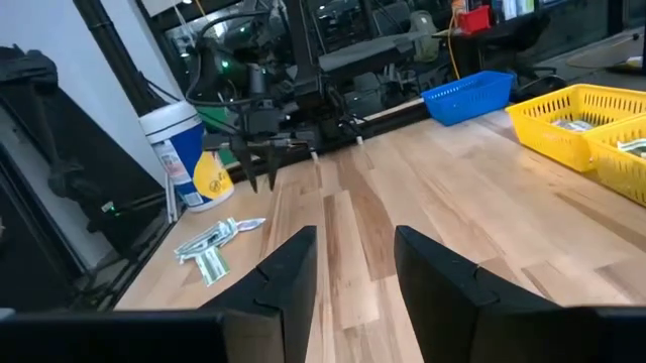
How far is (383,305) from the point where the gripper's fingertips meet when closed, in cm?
22.1

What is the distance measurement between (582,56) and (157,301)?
419.7 centimetres

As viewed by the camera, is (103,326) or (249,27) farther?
(249,27)

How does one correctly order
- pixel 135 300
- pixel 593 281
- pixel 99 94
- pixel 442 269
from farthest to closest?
pixel 99 94
pixel 135 300
pixel 593 281
pixel 442 269

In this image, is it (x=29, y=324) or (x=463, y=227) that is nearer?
(x=29, y=324)

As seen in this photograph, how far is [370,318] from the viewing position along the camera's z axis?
0.972ft

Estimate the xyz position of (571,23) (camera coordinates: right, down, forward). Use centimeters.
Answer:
(307.5, -204.5, 414.4)

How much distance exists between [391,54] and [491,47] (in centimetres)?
247.7

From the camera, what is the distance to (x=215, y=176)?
2.182 feet

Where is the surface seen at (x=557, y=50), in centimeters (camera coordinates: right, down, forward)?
(291.1, -170.5, 416.8)

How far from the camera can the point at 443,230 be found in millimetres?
374

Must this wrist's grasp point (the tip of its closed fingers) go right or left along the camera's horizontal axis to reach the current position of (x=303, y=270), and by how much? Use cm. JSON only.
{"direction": "left", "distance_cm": 1.7}

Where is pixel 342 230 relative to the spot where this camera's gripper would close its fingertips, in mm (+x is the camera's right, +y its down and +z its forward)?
(5, 45, 334)

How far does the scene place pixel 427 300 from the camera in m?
0.079

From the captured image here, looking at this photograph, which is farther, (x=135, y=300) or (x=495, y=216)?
(x=135, y=300)

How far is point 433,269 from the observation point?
0.244 ft

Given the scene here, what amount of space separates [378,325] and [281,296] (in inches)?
9.97

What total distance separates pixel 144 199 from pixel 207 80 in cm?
45.1

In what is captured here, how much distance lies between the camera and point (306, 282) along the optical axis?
0.267 ft

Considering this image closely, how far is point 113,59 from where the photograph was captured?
0.615 m

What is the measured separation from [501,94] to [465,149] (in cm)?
18.7

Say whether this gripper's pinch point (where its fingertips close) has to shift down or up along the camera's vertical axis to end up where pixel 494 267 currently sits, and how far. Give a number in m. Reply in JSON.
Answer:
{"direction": "down", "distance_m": 0.060}

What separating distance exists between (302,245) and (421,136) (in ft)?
1.997

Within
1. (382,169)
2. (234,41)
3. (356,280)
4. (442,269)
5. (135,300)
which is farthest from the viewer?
(382,169)

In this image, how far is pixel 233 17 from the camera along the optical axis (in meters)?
0.518

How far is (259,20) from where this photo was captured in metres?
0.531

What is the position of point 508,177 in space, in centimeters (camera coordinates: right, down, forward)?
(23.0, -0.7, 42.4)
